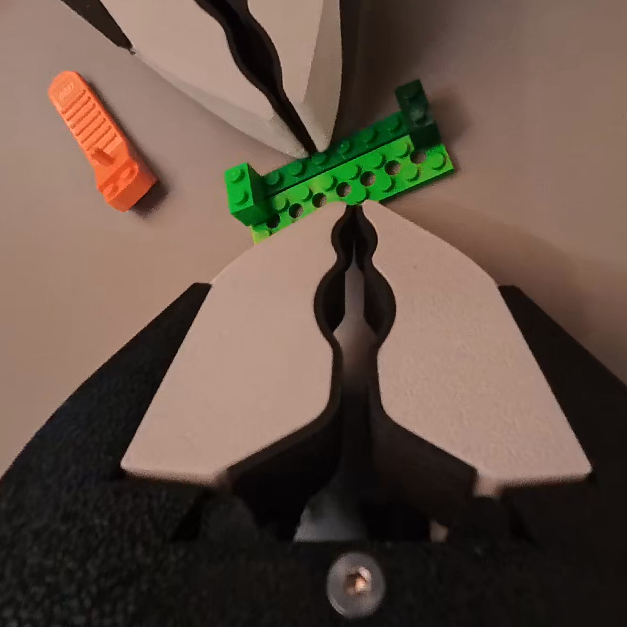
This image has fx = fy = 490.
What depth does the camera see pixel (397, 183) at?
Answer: Around 0.137 metres
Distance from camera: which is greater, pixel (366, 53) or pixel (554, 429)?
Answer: Pixel (366, 53)
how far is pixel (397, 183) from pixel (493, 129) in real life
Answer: Around 0.032 metres
